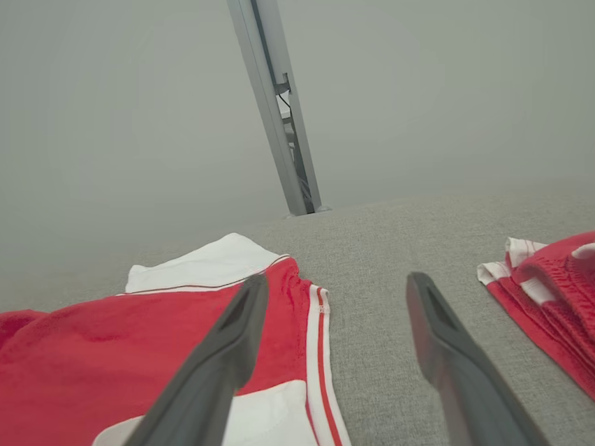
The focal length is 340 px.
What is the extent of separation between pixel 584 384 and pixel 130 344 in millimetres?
284

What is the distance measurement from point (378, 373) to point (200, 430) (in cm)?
15.1

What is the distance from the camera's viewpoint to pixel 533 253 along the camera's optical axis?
21.1cm

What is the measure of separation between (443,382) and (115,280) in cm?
38.8

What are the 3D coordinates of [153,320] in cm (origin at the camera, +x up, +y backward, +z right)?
(-7.6, -27.6, -11.1)

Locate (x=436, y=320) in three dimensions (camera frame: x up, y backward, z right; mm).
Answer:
(-25, -85, 35)

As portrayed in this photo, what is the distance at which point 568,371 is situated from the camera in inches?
6.31

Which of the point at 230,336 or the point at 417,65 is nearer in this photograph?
the point at 230,336

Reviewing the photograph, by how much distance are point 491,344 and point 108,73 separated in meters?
0.615

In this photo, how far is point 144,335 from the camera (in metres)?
0.266

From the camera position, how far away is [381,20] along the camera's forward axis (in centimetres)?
49.0

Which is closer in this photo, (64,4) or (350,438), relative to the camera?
(350,438)

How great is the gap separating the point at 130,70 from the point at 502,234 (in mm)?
557

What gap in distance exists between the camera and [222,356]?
78 mm

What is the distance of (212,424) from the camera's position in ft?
0.225

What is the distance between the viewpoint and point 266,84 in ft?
1.736

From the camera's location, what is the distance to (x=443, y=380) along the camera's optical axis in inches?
2.97

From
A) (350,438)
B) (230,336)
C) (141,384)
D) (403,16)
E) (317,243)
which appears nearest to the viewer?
(230,336)

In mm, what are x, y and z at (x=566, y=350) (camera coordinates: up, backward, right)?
(-70, -171, 146)

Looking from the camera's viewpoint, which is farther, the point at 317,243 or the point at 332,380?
the point at 317,243

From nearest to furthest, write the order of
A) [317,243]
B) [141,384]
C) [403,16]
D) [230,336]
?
1. [230,336]
2. [141,384]
3. [317,243]
4. [403,16]

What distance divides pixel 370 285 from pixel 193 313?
0.138m

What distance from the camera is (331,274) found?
28.9 centimetres
